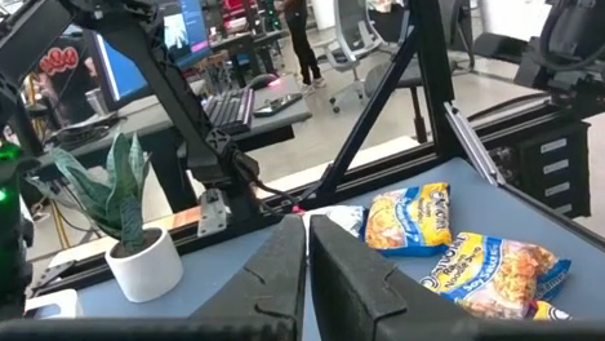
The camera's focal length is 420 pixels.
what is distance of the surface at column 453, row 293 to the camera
41.6 cm.
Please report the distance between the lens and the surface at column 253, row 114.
117.3 cm.
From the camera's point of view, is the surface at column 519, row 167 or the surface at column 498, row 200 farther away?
The surface at column 519, row 167.
